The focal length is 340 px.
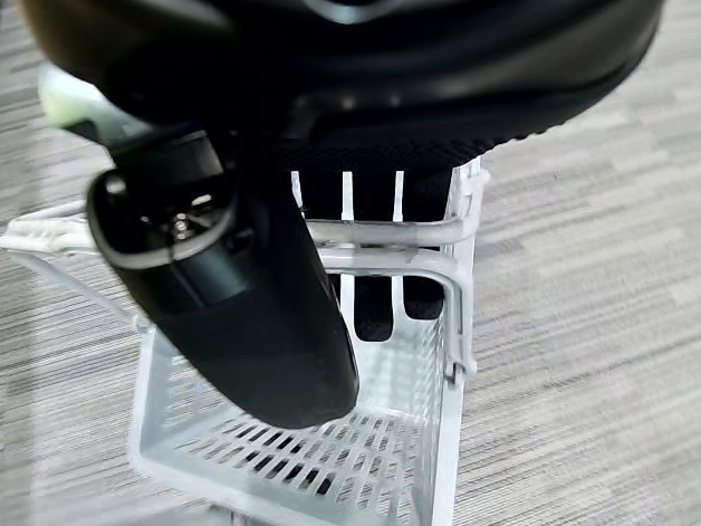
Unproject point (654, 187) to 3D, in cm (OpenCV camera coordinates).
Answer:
(66.2, -16.5, 73.8)

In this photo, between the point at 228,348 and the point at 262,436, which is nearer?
the point at 228,348

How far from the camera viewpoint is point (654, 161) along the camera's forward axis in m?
0.765

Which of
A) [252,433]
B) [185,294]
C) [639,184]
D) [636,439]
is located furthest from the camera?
[639,184]

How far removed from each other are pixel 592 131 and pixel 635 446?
0.673 m

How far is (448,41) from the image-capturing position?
0.151 ft

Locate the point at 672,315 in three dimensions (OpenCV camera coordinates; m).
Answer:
(0.603, 0.099, 0.627)

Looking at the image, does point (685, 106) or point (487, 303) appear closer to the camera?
point (487, 303)

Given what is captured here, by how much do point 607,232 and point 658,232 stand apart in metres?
0.102

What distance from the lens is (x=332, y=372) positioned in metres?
0.084

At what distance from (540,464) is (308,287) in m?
0.660

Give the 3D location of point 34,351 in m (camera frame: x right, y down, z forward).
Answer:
(-0.625, 0.174, 0.659)

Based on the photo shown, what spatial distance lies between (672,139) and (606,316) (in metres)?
0.499

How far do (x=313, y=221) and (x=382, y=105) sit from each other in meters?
0.056

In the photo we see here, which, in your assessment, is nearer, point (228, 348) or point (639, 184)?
point (228, 348)

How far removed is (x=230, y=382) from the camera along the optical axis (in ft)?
0.248

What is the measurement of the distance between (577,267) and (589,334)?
5.27 inches

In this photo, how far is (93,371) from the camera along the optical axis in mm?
641

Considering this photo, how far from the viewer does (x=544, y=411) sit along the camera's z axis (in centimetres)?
57.4

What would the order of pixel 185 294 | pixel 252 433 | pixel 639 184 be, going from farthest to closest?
pixel 639 184 > pixel 252 433 > pixel 185 294

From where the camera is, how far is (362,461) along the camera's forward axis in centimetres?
31.5

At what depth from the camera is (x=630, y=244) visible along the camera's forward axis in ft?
2.254

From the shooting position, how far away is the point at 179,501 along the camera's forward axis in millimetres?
550
